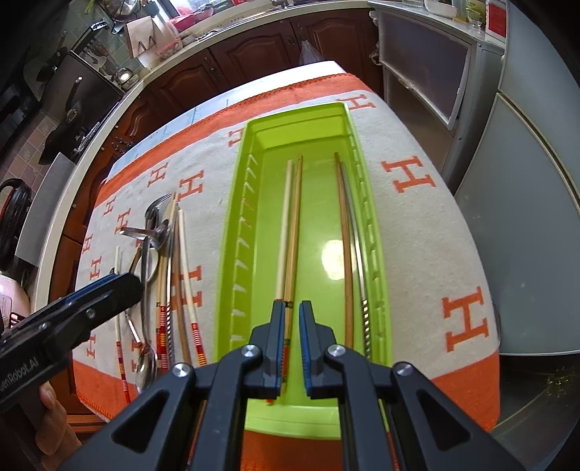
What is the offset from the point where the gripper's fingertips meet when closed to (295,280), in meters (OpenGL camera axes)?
(0.003, 0.010, -0.061)

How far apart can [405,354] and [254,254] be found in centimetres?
16.0

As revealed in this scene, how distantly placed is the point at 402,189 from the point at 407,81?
0.744 metres

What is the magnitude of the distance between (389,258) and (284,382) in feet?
0.445

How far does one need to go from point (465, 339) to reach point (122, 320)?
398mm

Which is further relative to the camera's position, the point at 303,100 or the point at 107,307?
the point at 303,100

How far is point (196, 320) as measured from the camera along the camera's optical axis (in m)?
0.204

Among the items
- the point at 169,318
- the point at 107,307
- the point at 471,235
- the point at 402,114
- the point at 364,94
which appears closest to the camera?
the point at 107,307

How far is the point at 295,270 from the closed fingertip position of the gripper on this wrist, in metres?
0.066

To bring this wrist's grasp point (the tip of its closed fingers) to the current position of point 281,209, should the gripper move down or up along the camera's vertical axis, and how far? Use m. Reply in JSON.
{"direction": "up", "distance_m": 0.077}

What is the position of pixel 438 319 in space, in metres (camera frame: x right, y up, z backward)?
(0.120, -0.056, -0.144)

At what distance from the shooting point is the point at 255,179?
0.758ft

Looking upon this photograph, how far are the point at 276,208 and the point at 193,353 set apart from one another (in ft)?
0.567

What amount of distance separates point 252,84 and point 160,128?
26.6 centimetres

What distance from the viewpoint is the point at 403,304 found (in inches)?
6.21

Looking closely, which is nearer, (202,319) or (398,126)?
(202,319)

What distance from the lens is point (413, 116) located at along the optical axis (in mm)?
698

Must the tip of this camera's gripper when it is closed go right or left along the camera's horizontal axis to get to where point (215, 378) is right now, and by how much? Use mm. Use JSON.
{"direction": "left", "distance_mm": 26}

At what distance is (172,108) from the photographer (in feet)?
2.745

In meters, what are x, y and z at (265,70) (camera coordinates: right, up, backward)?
(-0.116, 0.822, -0.761)

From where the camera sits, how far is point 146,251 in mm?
248

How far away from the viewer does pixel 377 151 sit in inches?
8.61

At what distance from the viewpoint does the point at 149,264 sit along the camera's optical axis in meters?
0.243

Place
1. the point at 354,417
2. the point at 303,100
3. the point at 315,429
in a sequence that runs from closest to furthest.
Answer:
1. the point at 354,417
2. the point at 315,429
3. the point at 303,100

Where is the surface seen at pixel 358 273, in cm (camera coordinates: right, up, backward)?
(5.6, -1.9, -17.5)

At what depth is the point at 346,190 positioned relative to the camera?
8.11 inches

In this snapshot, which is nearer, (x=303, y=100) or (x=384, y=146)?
(x=384, y=146)
